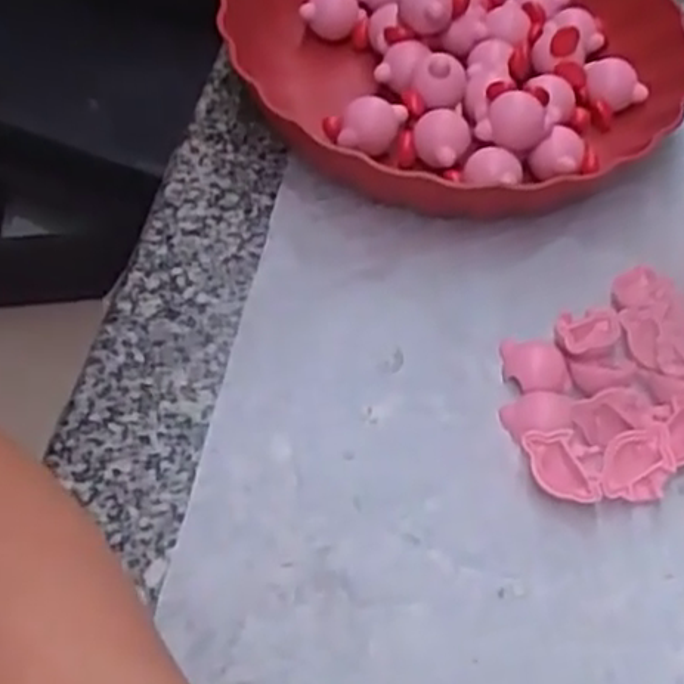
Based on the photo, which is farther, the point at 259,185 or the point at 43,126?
the point at 43,126

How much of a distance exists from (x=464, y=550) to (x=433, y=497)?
25 millimetres

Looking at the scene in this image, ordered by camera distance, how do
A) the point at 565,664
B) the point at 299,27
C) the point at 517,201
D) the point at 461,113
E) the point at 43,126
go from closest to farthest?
1. the point at 565,664
2. the point at 517,201
3. the point at 461,113
4. the point at 299,27
5. the point at 43,126

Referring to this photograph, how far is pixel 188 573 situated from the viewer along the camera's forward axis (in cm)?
36.0

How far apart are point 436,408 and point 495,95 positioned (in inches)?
6.78

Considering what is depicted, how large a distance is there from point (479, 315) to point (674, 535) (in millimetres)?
130

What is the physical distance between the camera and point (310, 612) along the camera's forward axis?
35.4cm

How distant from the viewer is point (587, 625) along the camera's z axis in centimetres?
35.5

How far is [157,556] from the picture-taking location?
36.6 cm

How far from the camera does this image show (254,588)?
1.170ft

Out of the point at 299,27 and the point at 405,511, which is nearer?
the point at 405,511

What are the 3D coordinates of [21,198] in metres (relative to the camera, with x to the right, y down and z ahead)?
(-0.437, -0.196, 1.343)

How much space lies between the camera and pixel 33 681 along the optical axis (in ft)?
0.88

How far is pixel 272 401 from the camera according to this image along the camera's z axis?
0.41m

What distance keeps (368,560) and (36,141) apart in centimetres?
110.0

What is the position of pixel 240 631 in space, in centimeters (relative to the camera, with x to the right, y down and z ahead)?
(-3.7, 10.5, 34.9)

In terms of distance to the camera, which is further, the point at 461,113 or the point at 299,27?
the point at 299,27

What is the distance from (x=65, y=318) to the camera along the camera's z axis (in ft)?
4.55

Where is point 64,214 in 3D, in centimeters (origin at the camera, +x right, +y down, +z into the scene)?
(-38.5, -17.7, 136.2)

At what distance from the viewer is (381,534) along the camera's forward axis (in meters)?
0.37

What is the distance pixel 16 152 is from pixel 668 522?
1.22 metres

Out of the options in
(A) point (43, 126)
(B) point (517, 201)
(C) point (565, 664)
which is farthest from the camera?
(A) point (43, 126)

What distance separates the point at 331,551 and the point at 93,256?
1047mm
